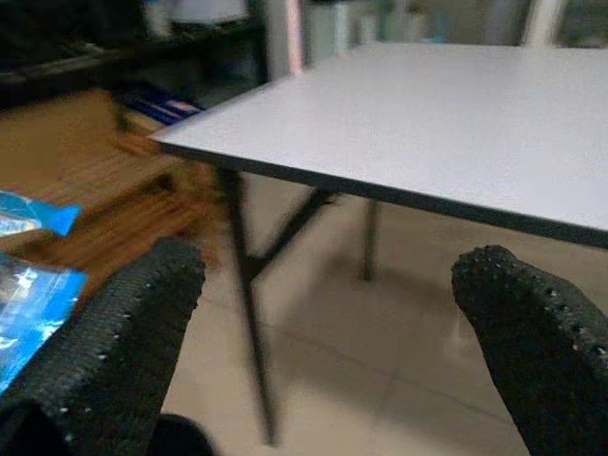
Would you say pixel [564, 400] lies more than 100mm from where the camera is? No
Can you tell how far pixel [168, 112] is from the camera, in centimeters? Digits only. 125.6
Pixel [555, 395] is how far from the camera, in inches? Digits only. 2.7
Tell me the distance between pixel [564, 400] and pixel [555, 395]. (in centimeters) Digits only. 0.2
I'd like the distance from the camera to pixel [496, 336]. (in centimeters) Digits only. 8.6
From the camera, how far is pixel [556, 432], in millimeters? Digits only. 68
